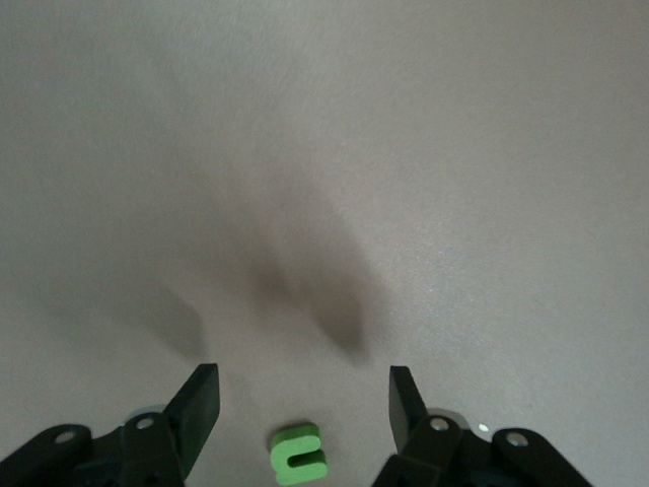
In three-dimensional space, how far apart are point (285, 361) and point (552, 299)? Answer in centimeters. ~12.2 cm
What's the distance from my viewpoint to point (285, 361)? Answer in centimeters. ~17.2 cm
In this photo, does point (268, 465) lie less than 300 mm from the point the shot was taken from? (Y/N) Y
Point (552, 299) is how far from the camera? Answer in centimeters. ~17.5 cm
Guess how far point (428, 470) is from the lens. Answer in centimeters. ~8.6 cm
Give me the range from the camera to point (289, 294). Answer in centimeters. ~16.6 cm
